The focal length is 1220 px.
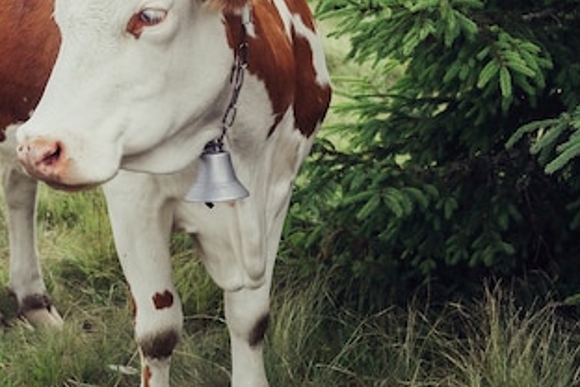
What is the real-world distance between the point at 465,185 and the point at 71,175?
190 cm

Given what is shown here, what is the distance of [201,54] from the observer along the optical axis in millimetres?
2857

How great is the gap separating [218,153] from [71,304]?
184 centimetres

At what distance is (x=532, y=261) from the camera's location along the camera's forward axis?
4.35 m

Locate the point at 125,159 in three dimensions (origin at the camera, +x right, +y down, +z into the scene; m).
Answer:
(-0.38, -0.08, 2.82)

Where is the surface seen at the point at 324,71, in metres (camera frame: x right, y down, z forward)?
(0.10, -0.37, 3.70)

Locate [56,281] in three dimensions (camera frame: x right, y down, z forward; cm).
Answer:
(-93, 35, 482)

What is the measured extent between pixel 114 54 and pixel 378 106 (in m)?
1.78

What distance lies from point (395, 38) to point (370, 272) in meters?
0.95

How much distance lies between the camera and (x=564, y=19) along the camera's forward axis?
4001 mm

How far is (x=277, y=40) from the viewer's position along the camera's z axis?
3.28m

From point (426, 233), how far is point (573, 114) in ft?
2.72

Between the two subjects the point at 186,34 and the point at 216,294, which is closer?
the point at 186,34

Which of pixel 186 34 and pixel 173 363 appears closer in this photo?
pixel 186 34

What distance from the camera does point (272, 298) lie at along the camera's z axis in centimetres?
433

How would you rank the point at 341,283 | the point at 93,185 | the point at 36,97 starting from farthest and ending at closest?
the point at 341,283 → the point at 36,97 → the point at 93,185

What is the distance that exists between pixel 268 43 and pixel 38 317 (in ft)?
5.99

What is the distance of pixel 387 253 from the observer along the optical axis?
171 inches

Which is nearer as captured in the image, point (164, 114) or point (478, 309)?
point (164, 114)

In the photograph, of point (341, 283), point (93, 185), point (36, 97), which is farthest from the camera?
point (341, 283)

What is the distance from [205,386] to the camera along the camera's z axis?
3.94 m

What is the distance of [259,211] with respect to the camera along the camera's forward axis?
336cm

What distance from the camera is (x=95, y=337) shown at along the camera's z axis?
167 inches
